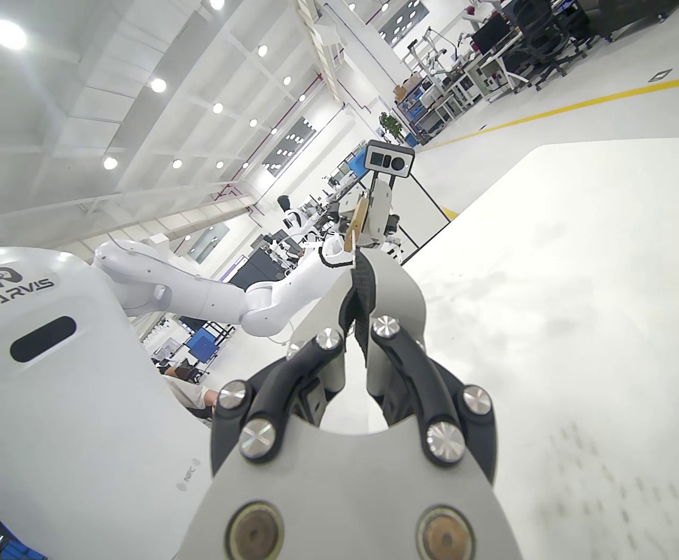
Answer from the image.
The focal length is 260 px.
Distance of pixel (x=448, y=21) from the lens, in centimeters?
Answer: 495.3
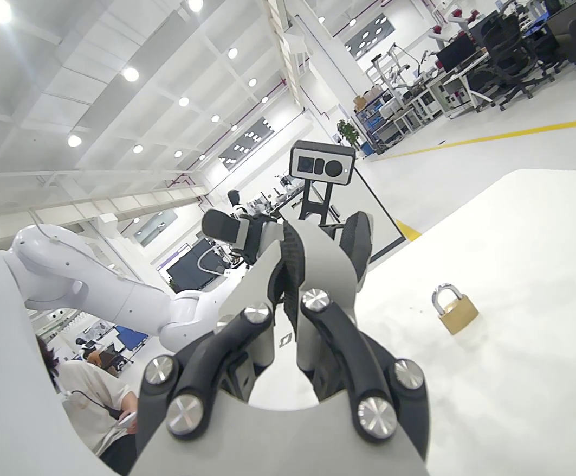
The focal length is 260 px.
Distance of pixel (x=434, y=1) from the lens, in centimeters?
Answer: 545.8
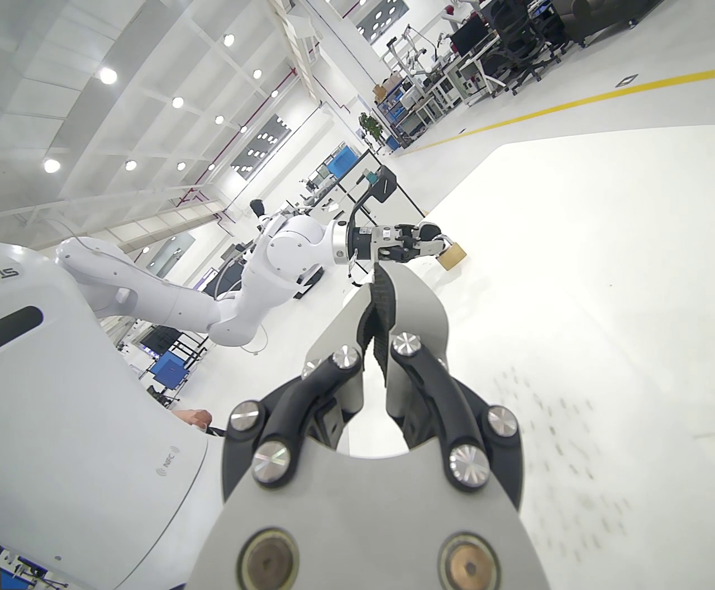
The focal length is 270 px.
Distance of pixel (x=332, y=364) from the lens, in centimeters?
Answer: 8.5
